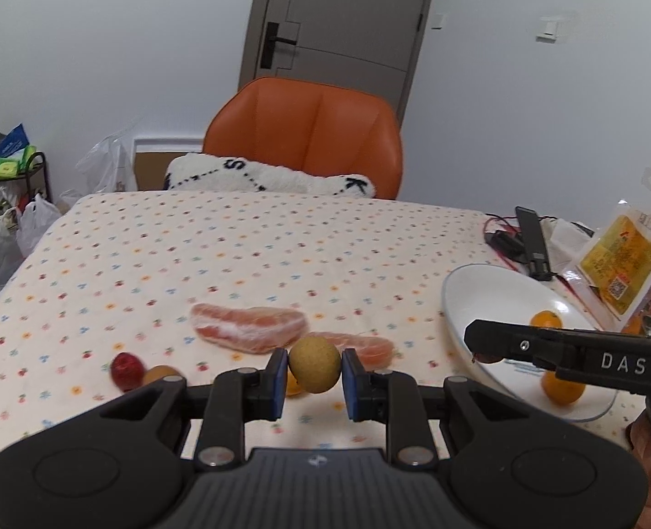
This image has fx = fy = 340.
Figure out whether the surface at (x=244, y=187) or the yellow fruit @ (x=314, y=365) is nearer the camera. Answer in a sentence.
Looking at the yellow fruit @ (x=314, y=365) and the surface at (x=244, y=187), the camera sits closer to the yellow fruit @ (x=314, y=365).
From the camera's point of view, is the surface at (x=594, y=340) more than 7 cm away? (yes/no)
yes
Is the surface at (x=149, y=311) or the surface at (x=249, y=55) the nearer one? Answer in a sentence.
Of the surface at (x=149, y=311) and the surface at (x=249, y=55), nearest the camera position is the surface at (x=149, y=311).
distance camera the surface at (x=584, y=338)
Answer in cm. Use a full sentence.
The camera's distance to the surface at (x=584, y=338) comes out to 10.2 cm.
